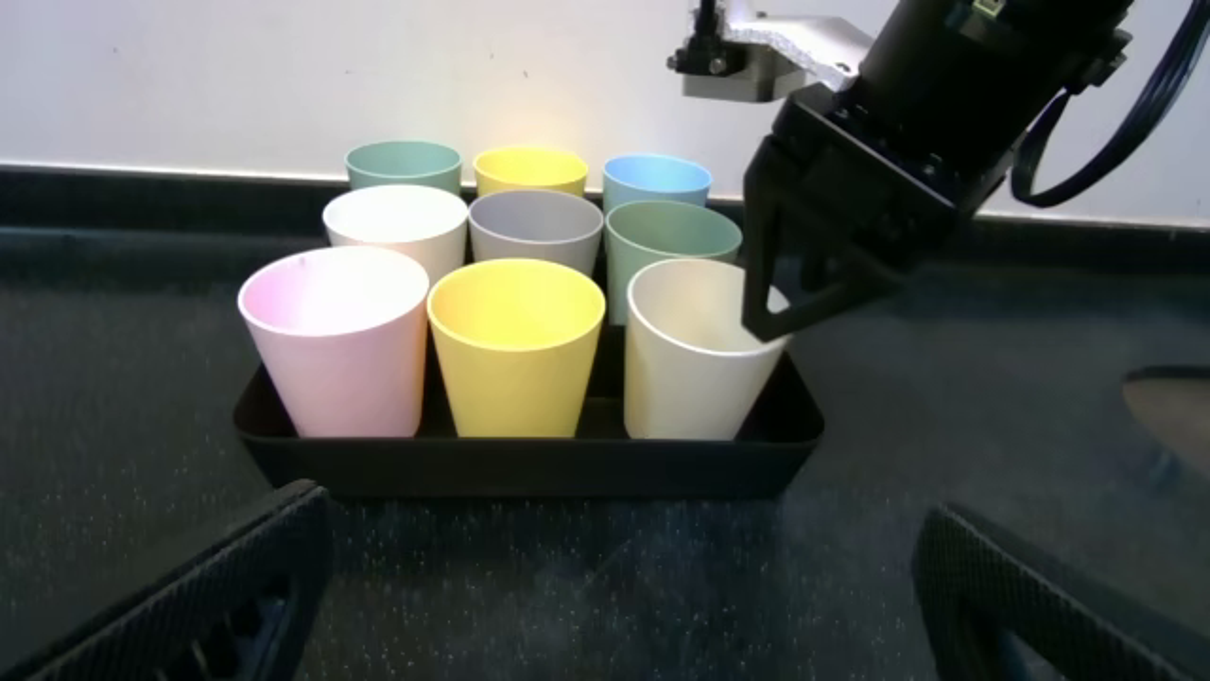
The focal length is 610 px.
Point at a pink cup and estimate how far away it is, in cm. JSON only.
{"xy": [329, 301], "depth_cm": 28.5}
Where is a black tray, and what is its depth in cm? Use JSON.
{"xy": [602, 464], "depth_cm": 26.9}
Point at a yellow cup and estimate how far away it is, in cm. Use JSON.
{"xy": [515, 309], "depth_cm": 29.5}
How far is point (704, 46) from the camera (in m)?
0.230
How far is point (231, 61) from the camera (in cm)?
41.9
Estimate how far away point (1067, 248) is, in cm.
53.5
